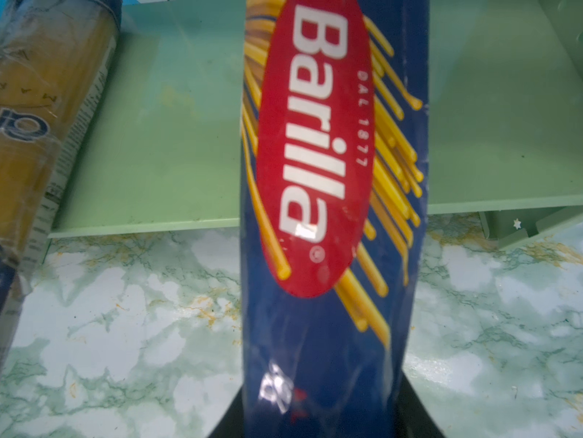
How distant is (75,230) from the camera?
15.1cm

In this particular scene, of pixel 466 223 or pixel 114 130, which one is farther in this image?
pixel 466 223

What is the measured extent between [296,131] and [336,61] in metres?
0.022

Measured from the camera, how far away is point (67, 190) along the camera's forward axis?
16.0 cm

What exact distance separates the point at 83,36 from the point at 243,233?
0.650 feet

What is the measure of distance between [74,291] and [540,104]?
0.426 m

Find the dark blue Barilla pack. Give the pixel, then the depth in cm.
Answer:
(329, 190), 6.2 cm

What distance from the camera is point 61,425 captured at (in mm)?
235

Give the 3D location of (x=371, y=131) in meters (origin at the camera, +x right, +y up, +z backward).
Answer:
(0.022, 0.022, -0.063)

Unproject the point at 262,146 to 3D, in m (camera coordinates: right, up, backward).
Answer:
(-0.007, 0.018, -0.065)

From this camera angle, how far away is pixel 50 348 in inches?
10.22

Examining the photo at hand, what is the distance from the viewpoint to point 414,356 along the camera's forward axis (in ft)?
0.686

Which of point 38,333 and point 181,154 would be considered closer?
point 181,154

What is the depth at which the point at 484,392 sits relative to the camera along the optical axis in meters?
0.192

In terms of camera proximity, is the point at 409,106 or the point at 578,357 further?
the point at 578,357

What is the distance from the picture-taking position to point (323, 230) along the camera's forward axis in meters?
0.060

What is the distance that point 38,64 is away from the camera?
0.512 ft

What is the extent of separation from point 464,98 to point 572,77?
7.4 centimetres

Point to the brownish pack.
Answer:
(15, 114)
